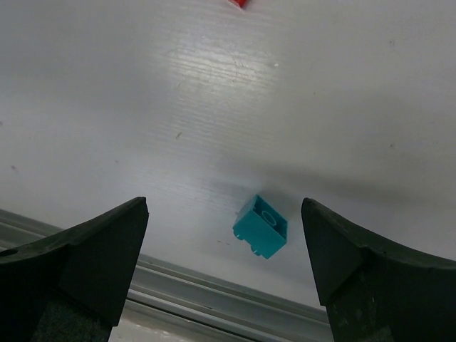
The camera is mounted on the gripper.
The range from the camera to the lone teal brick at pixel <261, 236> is 178mm.
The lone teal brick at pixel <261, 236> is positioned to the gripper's right.
